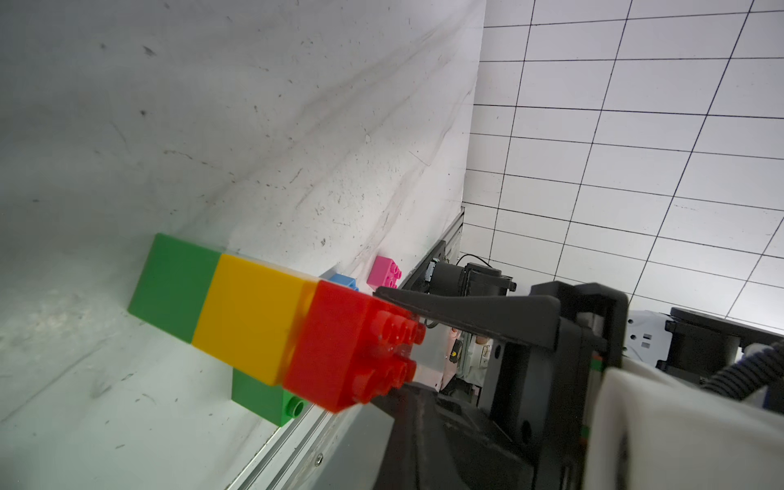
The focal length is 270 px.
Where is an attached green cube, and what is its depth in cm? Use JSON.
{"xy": [270, 402], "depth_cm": 15.0}
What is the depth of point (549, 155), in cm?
59.6
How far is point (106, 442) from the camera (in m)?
0.110
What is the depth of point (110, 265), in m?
0.100
